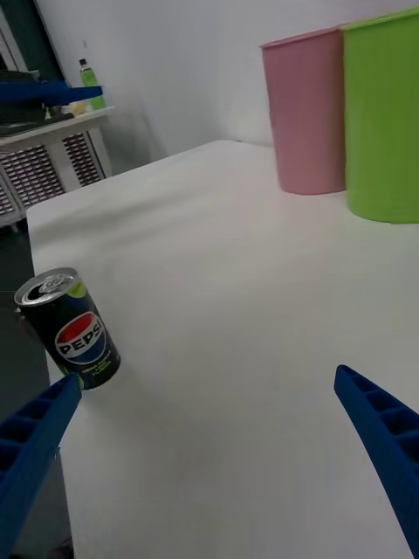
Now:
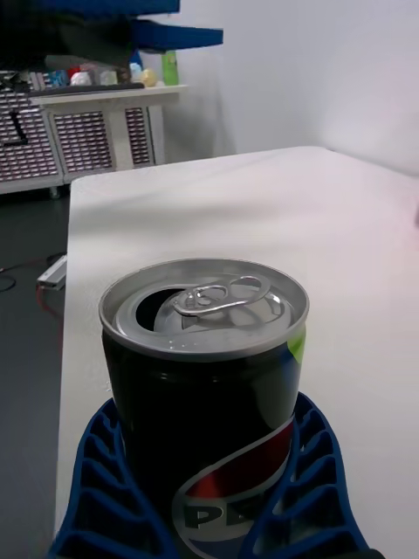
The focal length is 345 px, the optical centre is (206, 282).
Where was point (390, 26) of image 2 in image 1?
[244, 42]
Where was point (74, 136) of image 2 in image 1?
[22, 171]
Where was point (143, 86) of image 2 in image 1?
[73, 115]
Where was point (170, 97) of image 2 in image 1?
[100, 120]
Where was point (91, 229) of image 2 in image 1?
[47, 240]
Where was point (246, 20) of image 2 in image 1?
[148, 44]
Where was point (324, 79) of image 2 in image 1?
[214, 85]
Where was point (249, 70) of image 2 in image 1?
[160, 85]
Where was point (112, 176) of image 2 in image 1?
[58, 199]
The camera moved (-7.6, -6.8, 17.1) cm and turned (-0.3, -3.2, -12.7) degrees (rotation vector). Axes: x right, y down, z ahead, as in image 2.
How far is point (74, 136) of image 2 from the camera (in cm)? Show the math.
In image 1: (22, 171)
Lens distortion: small
Corrected for the turn = (22, 171) rotated by (0.3, 3.2, 12.7) degrees = (74, 137)
Parallax in y = 137 - 136 = 1 px, too small to triangulate
Depth ≈ 301.7 cm
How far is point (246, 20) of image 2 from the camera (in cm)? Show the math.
In image 1: (148, 44)
Lens distortion: too large to triangulate
Depth ≈ 107.7 cm
